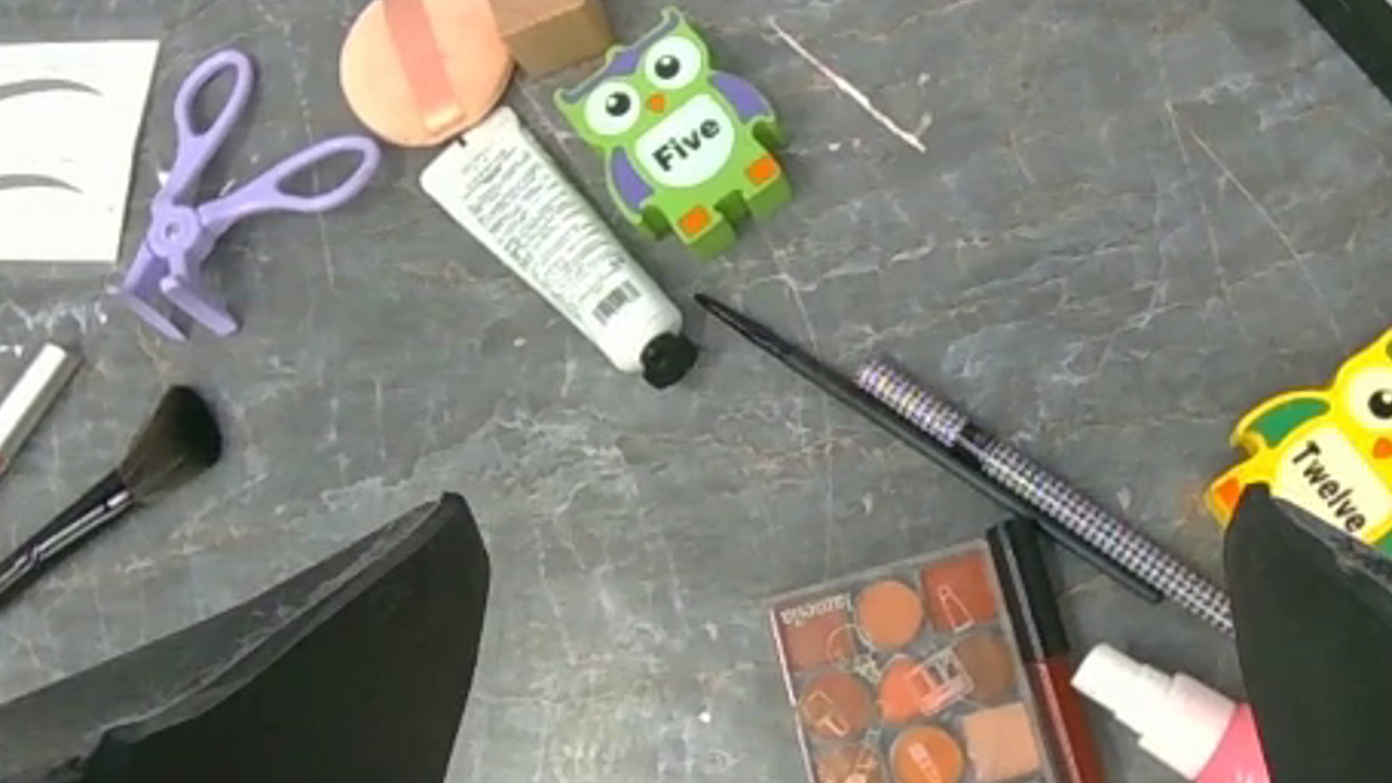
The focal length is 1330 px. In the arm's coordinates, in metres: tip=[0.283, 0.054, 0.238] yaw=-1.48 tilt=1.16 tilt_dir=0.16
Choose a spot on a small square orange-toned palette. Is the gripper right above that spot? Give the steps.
Small square orange-toned palette: at (904, 698)
Going straight down, the gripper lands at: (983, 653)
Gap right in the picture ≈ -0.022 m
Gap up in the picture ≈ -0.012 m
Picture right, in the arm's axes = (cos(yaw), sin(yaw)) = (cos(-1.48), sin(-1.48)) = (0.091, -0.996)
Picture up, in the arm's axes = (-sin(yaw), cos(yaw)) = (0.996, 0.091)
Move = gap right × picture right + gap up × picture up = -0.022 × (0.091, -0.996) + (-0.012) × (0.996, 0.091) = (-0.014, 0.021) m
Target = tip + move = (0.283, 0.054) + (-0.014, 0.021) = (0.269, 0.075) m
Distance to move = √((-0.014)² + 0.021²) = 0.025 m
Lined up (within 0.02 m)? 0.025 ≥ 0.02, so no
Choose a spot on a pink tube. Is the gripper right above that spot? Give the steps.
Pink tube: at (1197, 747)
Going straight down, the gripper lands at: (983, 653)
Gap right in the picture ≈ 0.055 m
Gap up in the picture ≈ -0.025 m
Picture right, in the arm's axes = (cos(yaw), sin(yaw)) = (cos(-1.48), sin(-1.48)) = (0.091, -0.996)
Picture up, in the arm's axes = (-sin(yaw), cos(yaw)) = (0.996, 0.091)
Move = gap right × picture right + gap up × picture up = 0.055 × (0.091, -0.996) + (-0.025) × (0.996, 0.091) = (-0.020, -0.057) m
Target = tip + move = (0.283, 0.054) + (-0.020, -0.057) = (0.263, -0.003) m
Distance to move = √((-0.020)² + (-0.057)²) = 0.060 m
Lined up (within 0.02 m)? 0.060 ≥ 0.02, so no
